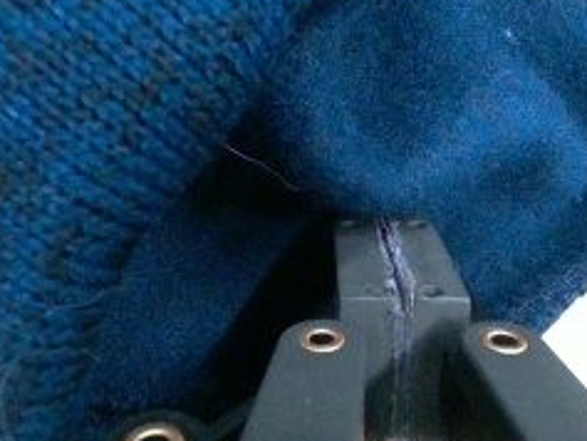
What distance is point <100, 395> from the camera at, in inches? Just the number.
3.8
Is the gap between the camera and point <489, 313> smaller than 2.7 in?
No.
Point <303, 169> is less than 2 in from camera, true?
No.
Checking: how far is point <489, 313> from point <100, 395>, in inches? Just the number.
2.9
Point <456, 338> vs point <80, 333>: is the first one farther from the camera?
No.
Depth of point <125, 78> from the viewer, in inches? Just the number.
3.1
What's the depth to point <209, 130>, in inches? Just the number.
3.3
